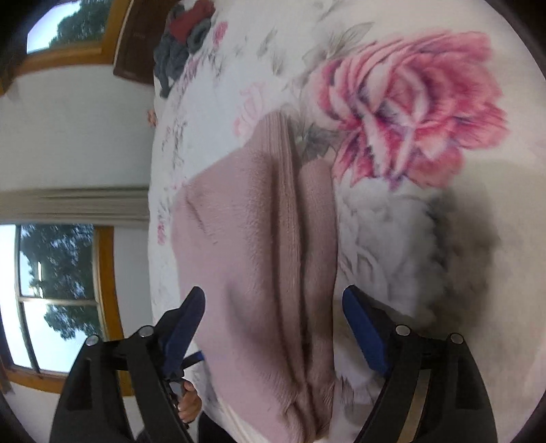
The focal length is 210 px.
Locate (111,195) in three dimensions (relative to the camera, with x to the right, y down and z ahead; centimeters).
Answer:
(-122.2, -27.7, 123.4)

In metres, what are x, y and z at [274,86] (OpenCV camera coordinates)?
(0.001, -0.122, 0.145)

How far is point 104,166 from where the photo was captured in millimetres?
1241

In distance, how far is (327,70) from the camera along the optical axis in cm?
9.4

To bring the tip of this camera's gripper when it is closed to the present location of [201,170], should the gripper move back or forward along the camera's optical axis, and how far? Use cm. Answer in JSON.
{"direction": "forward", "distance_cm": 22.5}

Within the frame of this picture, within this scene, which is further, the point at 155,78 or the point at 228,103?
the point at 155,78

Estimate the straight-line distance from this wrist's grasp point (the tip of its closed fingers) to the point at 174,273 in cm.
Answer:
49.3

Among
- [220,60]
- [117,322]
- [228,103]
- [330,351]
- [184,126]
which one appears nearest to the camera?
[330,351]

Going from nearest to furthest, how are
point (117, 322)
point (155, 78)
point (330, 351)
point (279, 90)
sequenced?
1. point (330, 351)
2. point (279, 90)
3. point (155, 78)
4. point (117, 322)

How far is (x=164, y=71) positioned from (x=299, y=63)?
1.12 metres

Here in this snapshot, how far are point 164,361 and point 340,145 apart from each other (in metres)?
0.12

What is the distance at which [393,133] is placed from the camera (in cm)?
7.0

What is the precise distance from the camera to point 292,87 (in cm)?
12.4

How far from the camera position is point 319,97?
0.337 ft

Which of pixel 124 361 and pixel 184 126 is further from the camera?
pixel 184 126

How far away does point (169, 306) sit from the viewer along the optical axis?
610 millimetres

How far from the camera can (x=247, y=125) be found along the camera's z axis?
19.0 cm

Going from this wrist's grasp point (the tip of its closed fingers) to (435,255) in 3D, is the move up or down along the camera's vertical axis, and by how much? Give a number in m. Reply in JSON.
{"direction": "up", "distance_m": 0.028}

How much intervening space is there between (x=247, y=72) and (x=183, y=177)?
1.169 ft

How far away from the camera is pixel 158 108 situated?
109.0cm

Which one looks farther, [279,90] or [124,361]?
[279,90]

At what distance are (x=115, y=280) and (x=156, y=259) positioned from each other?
2.991 ft

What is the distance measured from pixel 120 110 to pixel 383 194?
223.3cm

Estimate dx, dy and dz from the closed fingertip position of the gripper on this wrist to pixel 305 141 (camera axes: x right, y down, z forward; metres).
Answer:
(0.019, -0.091, -0.012)

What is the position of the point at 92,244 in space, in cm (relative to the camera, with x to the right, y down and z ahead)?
(-140.9, 9.3, 119.7)

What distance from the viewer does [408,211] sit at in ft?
0.23

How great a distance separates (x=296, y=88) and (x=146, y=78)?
1.85 m
